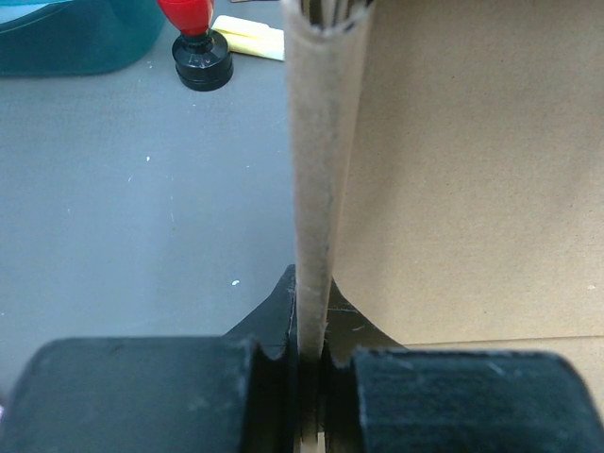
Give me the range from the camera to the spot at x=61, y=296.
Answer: About 20.7 cm.
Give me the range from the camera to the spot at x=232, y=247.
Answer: About 22.0 cm.
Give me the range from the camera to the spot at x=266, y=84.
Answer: About 27.1 cm.
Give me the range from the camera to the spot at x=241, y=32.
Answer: About 26.9 cm.
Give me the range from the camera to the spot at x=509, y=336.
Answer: About 19.9 cm.
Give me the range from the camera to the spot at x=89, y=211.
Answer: About 22.8 cm.
